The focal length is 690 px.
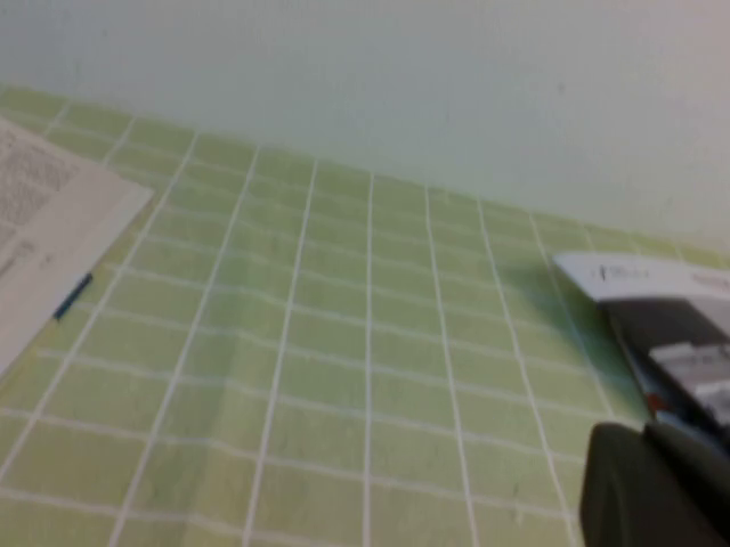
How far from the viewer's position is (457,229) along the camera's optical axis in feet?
1.843

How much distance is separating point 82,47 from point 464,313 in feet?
1.120

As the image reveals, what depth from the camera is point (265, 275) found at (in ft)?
1.439

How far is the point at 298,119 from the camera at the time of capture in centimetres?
56.3

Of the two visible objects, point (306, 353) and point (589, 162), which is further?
point (589, 162)

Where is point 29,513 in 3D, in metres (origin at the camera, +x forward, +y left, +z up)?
(0.271, 0.129, -0.087)

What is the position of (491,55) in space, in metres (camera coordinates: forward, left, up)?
(0.535, -0.098, 0.179)

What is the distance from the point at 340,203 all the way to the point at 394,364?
180 mm

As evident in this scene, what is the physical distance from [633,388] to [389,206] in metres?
0.229

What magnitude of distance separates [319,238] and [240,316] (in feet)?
0.370

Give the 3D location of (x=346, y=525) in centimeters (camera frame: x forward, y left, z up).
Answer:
(30.7, 0.7, -10.5)

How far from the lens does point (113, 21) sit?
1.647 feet

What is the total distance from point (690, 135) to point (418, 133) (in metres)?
0.230

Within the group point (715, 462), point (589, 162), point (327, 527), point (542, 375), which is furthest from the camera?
point (589, 162)

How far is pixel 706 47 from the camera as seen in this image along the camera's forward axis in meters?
0.539

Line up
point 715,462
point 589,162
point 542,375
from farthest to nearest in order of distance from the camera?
point 589,162, point 542,375, point 715,462

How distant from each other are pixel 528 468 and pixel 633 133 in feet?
1.123

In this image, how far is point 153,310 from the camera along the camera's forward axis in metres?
0.382

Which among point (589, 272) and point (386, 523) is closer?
point (386, 523)

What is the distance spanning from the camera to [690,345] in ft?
1.467

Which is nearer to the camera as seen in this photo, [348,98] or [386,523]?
[386,523]

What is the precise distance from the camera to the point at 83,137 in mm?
508

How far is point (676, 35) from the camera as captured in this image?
0.531 metres
